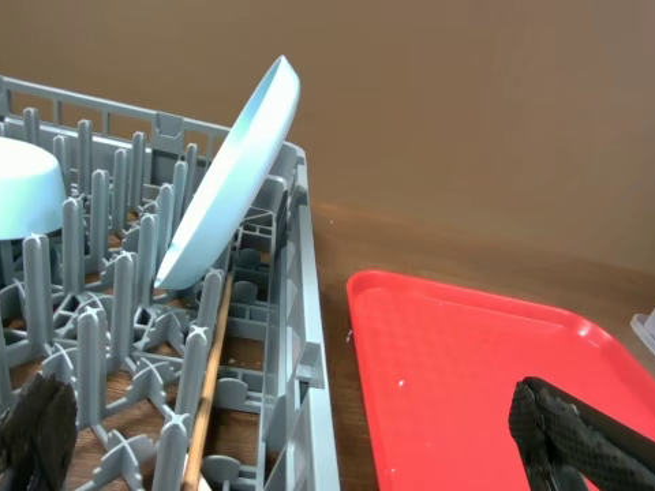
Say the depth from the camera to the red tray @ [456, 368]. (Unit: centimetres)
38.9 cm
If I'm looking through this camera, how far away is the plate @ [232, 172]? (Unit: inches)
9.1 in
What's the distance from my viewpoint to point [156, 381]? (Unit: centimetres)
25.7 cm
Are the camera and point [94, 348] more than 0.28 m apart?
nope
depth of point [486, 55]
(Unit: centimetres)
55.2 cm
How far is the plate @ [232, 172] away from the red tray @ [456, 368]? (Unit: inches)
10.5 in
